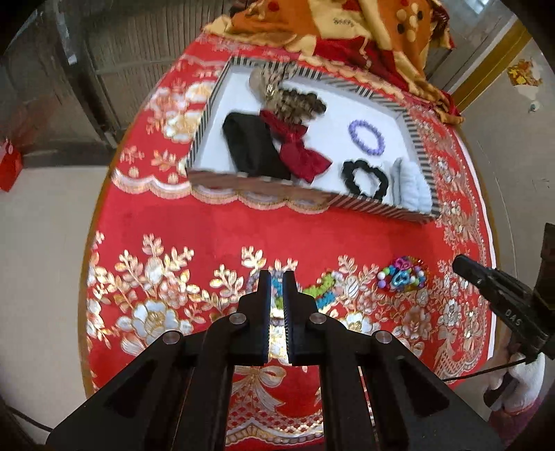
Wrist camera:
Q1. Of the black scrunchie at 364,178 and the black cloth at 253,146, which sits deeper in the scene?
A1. The black scrunchie

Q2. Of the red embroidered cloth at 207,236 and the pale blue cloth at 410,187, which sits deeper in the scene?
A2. The pale blue cloth

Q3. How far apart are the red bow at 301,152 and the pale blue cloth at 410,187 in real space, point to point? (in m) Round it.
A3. 0.15 m

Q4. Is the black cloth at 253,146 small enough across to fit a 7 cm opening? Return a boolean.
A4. True

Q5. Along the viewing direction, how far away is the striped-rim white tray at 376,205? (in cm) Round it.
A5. 22 cm

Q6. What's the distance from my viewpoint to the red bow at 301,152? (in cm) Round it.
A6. 23 cm

